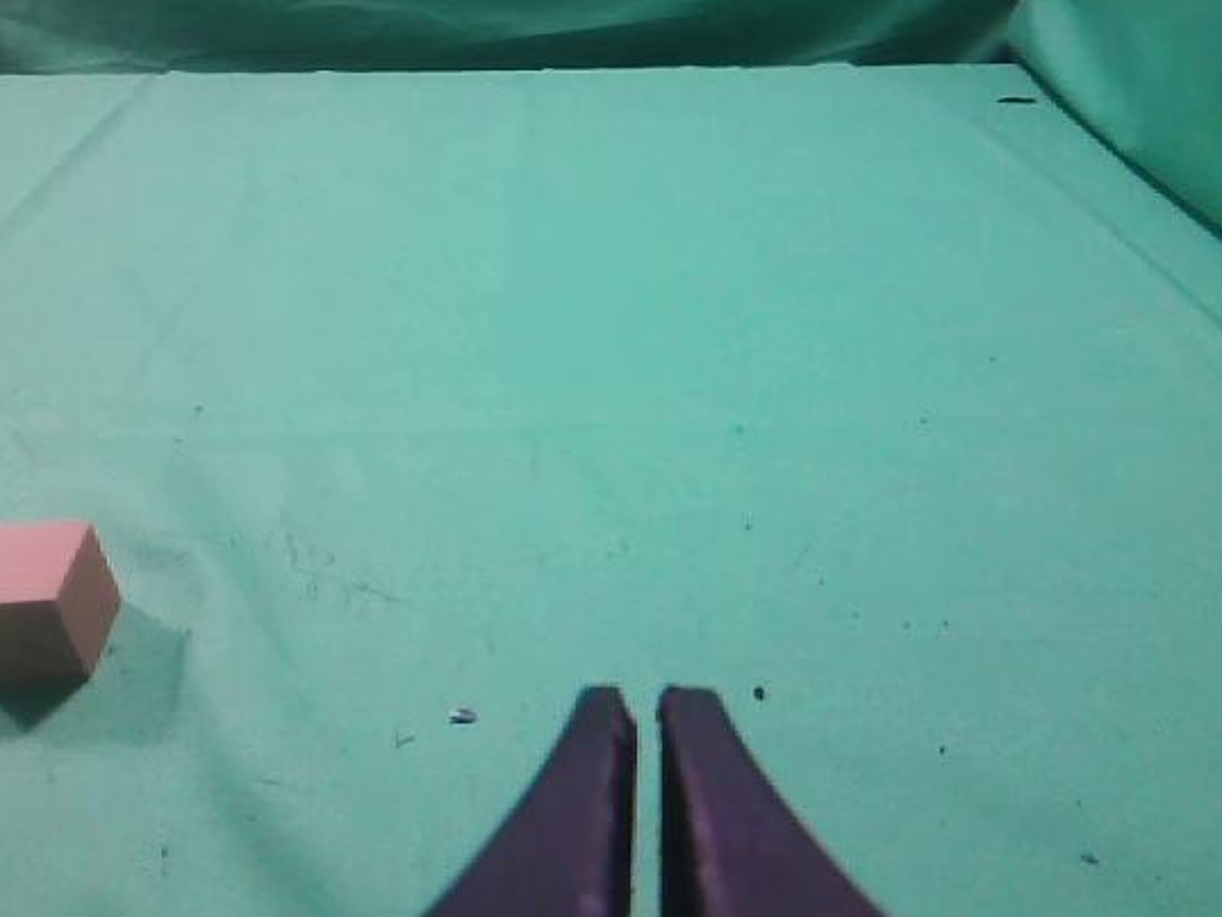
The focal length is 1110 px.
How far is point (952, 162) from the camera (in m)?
0.545
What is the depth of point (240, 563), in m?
0.327
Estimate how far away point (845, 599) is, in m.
0.311
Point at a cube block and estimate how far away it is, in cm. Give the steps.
Pixel: (30, 601)
Endpoints: (21, 524), (35, 685)
Apparent size = sqrt((35 - 21)^2 + (685 - 524)^2) = 162 px
True size ≈ 4.2 cm
Depth = focal length * true size / apparent size = 1110 * 4.2 / 162 = 28.8 cm
